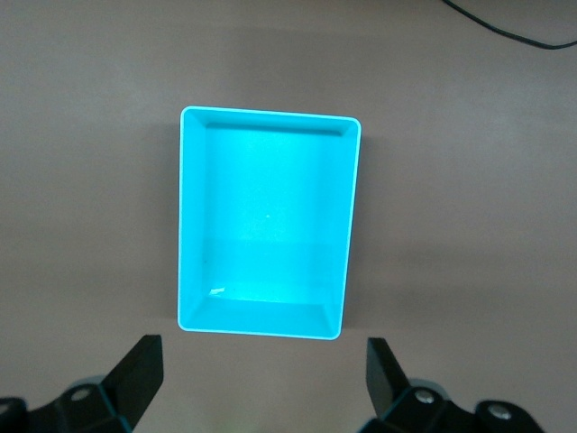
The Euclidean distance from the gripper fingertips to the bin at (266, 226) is 17 in.
